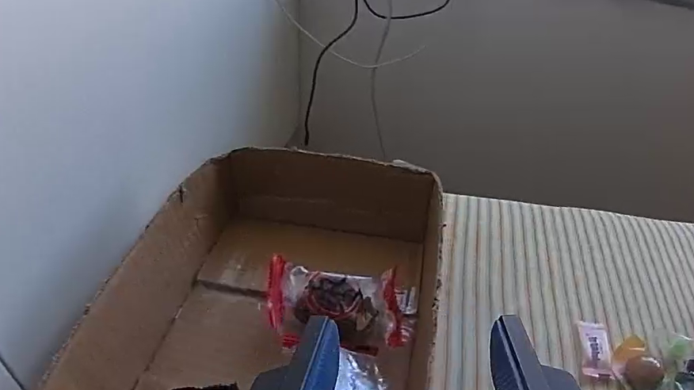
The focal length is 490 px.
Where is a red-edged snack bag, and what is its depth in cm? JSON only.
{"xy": [364, 307], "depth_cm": 27.4}
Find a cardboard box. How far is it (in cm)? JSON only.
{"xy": [179, 315], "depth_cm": 28.3}
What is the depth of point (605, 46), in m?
0.65
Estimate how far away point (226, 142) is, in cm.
49.9
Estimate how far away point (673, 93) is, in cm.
67.3
